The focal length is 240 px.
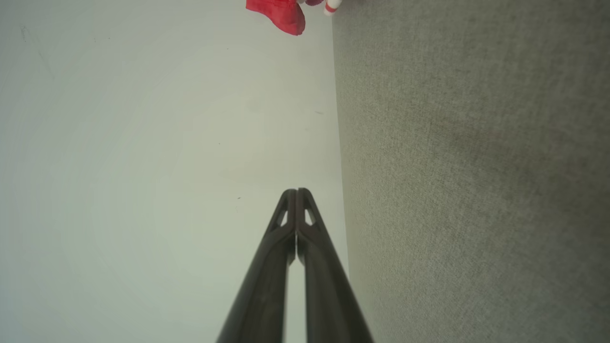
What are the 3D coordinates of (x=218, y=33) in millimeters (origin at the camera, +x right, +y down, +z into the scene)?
(-151, -244, 412)

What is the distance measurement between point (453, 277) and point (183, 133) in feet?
1.673

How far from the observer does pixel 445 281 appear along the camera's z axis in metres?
0.162

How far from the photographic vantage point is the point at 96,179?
508 mm

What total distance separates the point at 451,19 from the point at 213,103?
0.437 m

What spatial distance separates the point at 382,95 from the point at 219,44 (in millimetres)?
344

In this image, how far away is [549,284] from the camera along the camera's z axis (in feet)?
0.319

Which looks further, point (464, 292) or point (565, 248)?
point (464, 292)

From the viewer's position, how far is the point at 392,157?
214mm

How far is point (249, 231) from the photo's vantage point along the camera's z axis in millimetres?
659

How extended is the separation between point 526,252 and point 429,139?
8.0cm

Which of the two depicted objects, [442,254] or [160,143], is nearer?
[442,254]

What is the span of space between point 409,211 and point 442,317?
8.1 centimetres

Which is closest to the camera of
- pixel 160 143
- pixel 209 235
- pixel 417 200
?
pixel 417 200

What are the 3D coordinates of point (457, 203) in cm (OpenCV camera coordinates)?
(9.2, 2.0, 14.0)

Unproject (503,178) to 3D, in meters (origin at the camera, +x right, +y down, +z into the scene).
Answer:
(0.095, 0.004, 0.110)

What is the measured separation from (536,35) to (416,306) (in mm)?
215

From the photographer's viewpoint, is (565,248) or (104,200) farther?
(104,200)

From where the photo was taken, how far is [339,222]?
0.691 meters

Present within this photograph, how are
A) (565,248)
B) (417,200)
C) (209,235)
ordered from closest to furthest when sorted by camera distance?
(565,248), (417,200), (209,235)

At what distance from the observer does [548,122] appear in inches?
3.44

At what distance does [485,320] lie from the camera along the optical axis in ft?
0.438

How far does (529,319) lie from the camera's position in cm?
10.8
